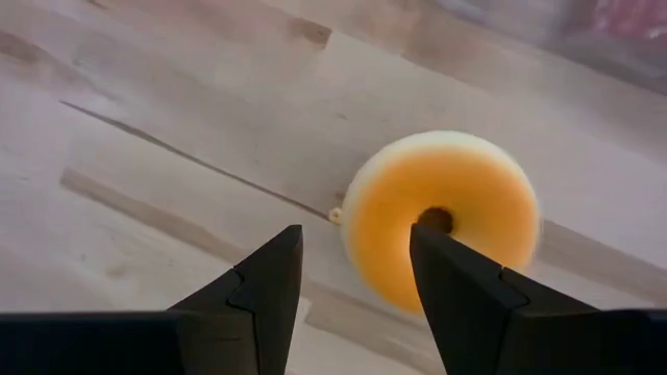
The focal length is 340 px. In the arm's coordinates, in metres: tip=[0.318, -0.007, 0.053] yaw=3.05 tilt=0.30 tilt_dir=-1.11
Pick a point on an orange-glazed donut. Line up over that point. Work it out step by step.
Orange-glazed donut: pixel (441, 178)
Going straight down, the gripper lands at: (371, 218)
Offset right in the picture ~ 0.029 m
Offset up in the picture ~ 0.018 m
Picture right, in the arm's axes = (cos(yaw), sin(yaw)) = (cos(3.05), sin(3.05)) = (-0.996, 0.091)
Picture up, in the arm's axes = (-sin(yaw), cos(yaw)) = (-0.091, -0.996)
Move = offset right * picture right + offset up * picture up = 0.029 * (-0.996, 0.091) + 0.018 * (-0.091, -0.996) = (-0.031, -0.015) m
Goal = tip + move = (0.318, -0.007) + (-0.031, -0.015) = (0.287, -0.022) m
Length of the move = sqrt((-0.031)**2 + (-0.015)**2) = 0.034 m
Lined up to begin with (within 0.02 m)? 0.034 >= 0.02, so no
